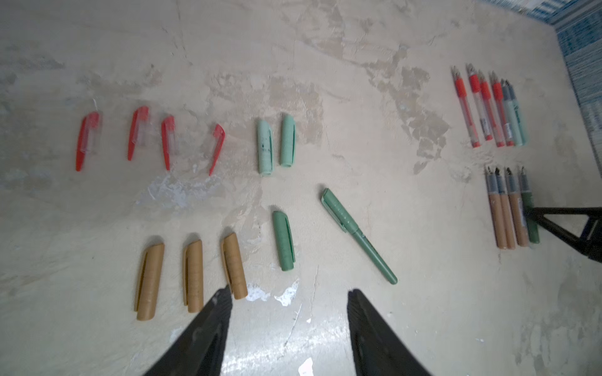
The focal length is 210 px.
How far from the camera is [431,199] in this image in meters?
0.306

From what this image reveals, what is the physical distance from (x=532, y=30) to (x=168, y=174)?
32.04 inches

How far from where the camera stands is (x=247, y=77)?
0.833 feet

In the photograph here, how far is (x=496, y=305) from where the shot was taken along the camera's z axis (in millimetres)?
309

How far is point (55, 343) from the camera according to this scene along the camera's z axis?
16.5 centimetres

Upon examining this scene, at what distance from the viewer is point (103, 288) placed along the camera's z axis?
180mm

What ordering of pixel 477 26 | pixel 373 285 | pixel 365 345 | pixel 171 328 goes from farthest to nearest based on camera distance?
pixel 477 26 → pixel 373 285 → pixel 171 328 → pixel 365 345

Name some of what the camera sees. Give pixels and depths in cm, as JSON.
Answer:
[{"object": "dark green pen", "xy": [358, 234], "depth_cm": 24.9}]

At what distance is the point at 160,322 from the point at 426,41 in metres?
0.527

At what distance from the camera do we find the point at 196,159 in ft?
0.722

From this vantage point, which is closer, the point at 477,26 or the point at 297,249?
the point at 297,249

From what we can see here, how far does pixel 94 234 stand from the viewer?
18.4 cm

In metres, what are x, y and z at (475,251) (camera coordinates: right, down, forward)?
(0.279, 0.097, 0.315)

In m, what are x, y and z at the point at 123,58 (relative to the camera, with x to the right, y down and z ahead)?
(-0.170, -0.119, 0.217)

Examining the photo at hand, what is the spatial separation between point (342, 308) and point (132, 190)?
247mm

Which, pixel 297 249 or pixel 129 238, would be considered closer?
pixel 129 238

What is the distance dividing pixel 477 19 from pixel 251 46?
48.7cm

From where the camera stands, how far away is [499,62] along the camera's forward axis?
1.397 ft
